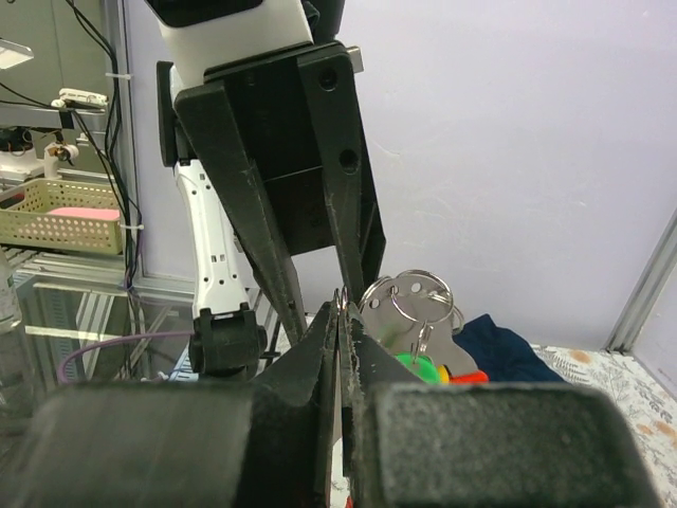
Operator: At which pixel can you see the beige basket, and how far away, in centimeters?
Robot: <32, 231>, 85.6 centimetres
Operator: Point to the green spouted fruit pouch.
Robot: The camera can't see the green spouted fruit pouch from here.
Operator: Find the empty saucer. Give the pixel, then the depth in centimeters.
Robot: I can't find the empty saucer in this picture.
